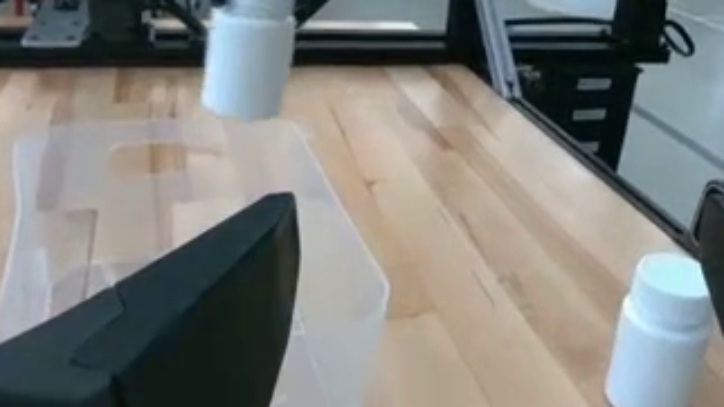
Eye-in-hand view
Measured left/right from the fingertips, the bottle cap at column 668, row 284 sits 80 mm right.
